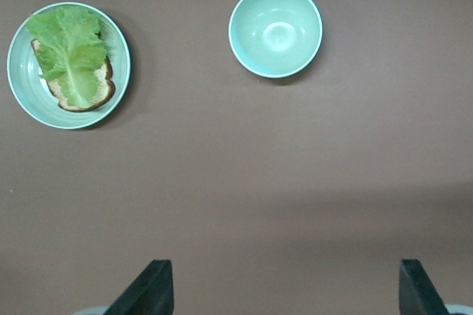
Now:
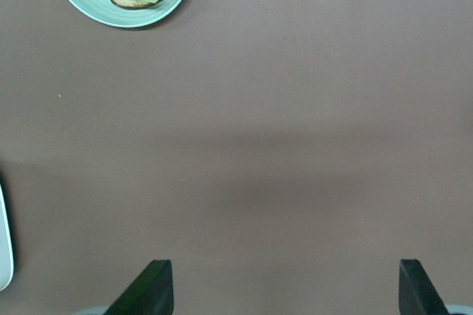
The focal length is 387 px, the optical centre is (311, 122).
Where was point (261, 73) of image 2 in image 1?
[193, 168]
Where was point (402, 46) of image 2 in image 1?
[331, 140]
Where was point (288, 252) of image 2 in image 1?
out of view
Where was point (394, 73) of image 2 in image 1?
[323, 167]
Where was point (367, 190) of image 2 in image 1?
[302, 291]
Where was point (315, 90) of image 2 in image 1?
[245, 186]
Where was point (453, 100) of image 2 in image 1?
[389, 195]
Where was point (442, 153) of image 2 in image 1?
[382, 252]
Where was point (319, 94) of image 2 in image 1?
[249, 190]
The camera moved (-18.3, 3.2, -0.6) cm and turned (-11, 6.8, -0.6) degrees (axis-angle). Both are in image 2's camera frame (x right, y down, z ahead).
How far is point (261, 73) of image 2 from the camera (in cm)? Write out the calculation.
In image 1: (193, 168)
Lens distortion: small
Without the rotation = (193, 168) rotated by (11, -6.8, 0.6) degrees = (141, 92)
Parallax in x = 141 − 261 = -120 px
Pixels from centre = 141 − 311 = -170 px
Depth = (focal length × move right − pixels from centre × move ahead) ÷ parallax = (387 × (-18.3) − (-170) × (-0.6)) ÷ (-120) = (-7082.1 − 102) ÷ (-120) = -7184.1 ÷ (-120) = 59.9 cm
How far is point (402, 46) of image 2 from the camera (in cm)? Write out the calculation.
In image 1: (331, 140)
Lens distortion: small
Without the rotation = (331, 140) rotated by (11, -6.8, 0.6) degrees = (285, 65)
Parallax in x = 285 − 402 = -117 px
Pixels from centre = 285 − 311 = -26 px
Depth = (focal length × move right − pixels from centre × move ahead) ÷ parallax = (387 × (-18.3) − (-26) × (-0.6)) ÷ (-117) = (-7082.1 − 15.6) ÷ (-117) = -7097.7 ÷ (-117) = 60.7 cm
